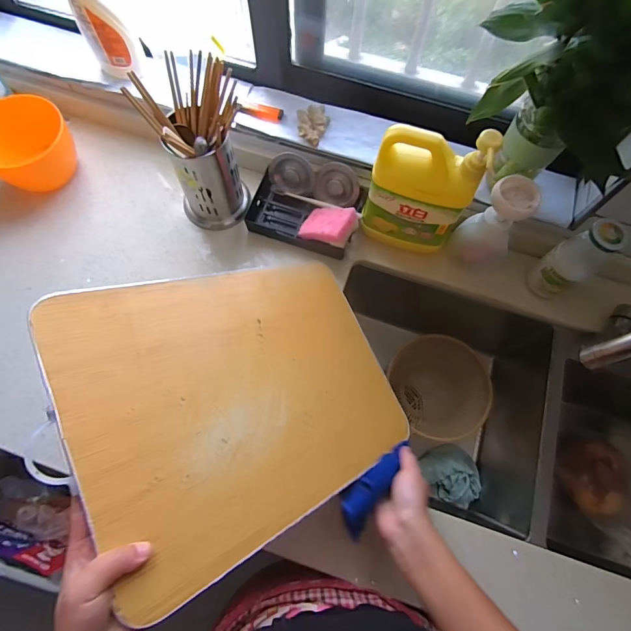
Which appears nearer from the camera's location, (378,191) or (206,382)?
(206,382)

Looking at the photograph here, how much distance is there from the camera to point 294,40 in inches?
26.11

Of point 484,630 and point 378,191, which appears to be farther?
point 378,191

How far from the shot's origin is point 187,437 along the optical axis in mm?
379

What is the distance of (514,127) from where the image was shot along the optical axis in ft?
1.782

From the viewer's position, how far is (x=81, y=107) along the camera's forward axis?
0.728m

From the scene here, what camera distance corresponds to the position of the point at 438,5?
64.4 centimetres

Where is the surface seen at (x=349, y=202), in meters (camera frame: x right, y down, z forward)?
(0.060, -0.202, 0.685)

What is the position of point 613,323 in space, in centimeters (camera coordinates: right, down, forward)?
(49.5, 1.4, 63.7)

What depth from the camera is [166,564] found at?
325 millimetres

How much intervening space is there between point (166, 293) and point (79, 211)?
41.2 cm

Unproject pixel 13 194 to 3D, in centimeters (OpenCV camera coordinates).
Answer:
(-56.8, -22.8, 72.1)

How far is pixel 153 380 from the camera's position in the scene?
386 millimetres

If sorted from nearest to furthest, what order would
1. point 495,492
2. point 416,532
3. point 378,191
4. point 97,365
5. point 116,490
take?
point 116,490 < point 97,365 < point 416,532 < point 378,191 < point 495,492

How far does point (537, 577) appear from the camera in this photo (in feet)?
1.719

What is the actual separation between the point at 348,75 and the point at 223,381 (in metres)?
0.607

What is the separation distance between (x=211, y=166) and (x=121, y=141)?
0.274 m

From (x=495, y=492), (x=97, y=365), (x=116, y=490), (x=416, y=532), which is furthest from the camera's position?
(x=495, y=492)

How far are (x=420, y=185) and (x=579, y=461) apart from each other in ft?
2.370

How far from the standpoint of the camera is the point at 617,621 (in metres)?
0.515

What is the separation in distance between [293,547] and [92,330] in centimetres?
37.6

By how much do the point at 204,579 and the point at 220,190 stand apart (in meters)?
0.537
